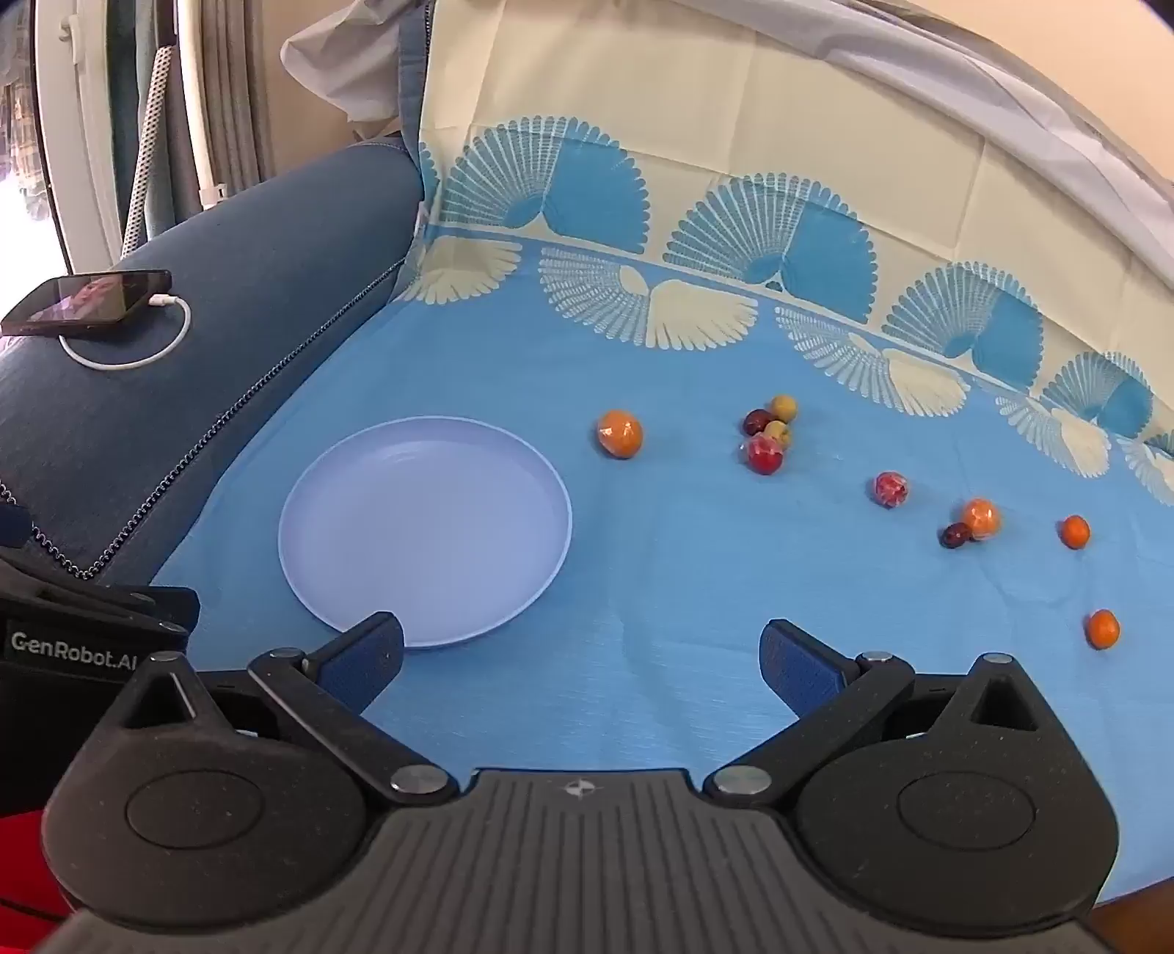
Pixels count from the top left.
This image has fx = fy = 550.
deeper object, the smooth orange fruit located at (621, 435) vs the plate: The smooth orange fruit.
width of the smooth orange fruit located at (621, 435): 41 millimetres.
